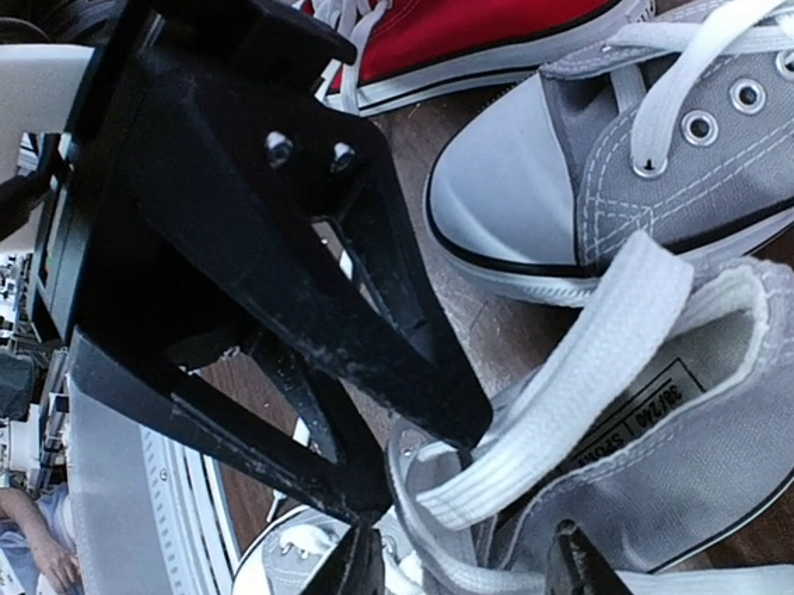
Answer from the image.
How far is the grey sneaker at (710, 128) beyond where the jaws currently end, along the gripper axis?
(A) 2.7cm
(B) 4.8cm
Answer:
B
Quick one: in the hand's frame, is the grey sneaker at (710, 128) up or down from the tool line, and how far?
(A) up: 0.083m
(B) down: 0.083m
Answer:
A
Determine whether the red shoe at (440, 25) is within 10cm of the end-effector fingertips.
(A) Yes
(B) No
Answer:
B
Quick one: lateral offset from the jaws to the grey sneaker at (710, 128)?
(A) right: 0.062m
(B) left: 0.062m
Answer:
A
